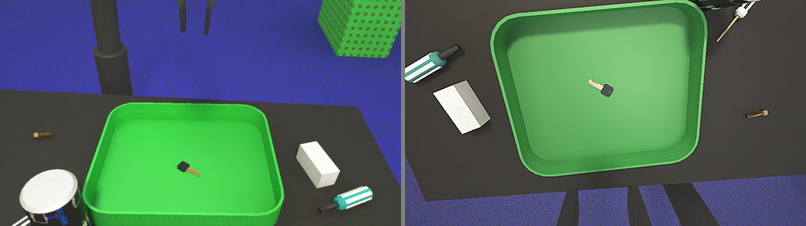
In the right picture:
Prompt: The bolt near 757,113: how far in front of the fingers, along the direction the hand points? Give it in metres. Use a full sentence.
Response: The gripper's remaining advance to be level with the bolt near 757,113 is 0.271 m.

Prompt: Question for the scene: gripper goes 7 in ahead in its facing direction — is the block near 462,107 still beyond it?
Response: yep

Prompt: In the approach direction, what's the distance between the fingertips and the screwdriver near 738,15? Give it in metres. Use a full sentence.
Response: In the gripper's forward direction, the gap from the tips to the screwdriver near 738,15 measures 0.266 m.

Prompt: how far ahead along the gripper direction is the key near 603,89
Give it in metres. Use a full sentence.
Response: In the gripper's forward direction, the gap from the tips to the key near 603,89 measures 0.264 m.

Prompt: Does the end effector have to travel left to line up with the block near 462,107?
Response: yep

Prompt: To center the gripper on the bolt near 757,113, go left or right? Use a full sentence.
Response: Relative to my fingers, the bolt near 757,113 is on my right.

